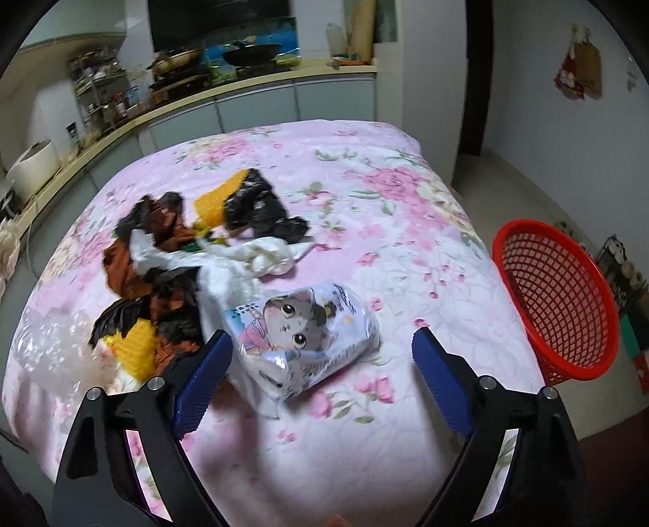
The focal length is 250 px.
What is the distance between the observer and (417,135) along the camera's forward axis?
91.1 cm

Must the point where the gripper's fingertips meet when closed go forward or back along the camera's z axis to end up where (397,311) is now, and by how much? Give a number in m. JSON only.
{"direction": "forward", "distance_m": 0.024}

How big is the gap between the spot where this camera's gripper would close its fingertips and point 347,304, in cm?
2.1

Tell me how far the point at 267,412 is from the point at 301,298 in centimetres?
6.8

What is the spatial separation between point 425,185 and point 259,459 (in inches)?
11.34

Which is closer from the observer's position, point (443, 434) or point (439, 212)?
point (443, 434)

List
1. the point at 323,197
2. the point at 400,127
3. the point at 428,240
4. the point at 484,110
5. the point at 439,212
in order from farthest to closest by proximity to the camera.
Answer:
1. the point at 484,110
2. the point at 400,127
3. the point at 323,197
4. the point at 439,212
5. the point at 428,240

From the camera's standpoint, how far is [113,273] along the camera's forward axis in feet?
0.443

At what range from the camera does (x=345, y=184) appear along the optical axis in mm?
264

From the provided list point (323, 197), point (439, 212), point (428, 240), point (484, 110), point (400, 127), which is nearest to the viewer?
point (428, 240)

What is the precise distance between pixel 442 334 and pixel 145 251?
0.624 ft

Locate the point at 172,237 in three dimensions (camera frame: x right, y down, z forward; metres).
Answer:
(-0.113, -0.022, 0.164)

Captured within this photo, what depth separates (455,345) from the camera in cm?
13.1

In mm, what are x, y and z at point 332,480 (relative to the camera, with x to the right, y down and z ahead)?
(5, 108, 91)

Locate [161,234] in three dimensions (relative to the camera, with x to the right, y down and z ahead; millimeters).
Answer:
(-115, -22, 151)

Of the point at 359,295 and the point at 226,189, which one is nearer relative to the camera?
the point at 359,295

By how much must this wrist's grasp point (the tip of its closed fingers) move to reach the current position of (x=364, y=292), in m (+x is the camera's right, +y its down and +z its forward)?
(0.028, -0.019, 0.038)

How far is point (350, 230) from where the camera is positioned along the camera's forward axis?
214 mm

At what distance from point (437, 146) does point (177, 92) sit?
1356 millimetres

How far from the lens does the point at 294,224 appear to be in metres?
0.196

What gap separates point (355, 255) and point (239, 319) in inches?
4.28

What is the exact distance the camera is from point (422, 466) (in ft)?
0.295

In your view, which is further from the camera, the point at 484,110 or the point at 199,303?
the point at 484,110

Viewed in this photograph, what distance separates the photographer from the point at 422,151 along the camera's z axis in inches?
38.24

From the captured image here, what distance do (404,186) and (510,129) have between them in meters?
2.238

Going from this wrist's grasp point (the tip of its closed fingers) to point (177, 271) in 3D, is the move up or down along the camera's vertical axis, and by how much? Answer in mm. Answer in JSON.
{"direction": "up", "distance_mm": 34}

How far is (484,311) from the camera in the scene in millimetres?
143
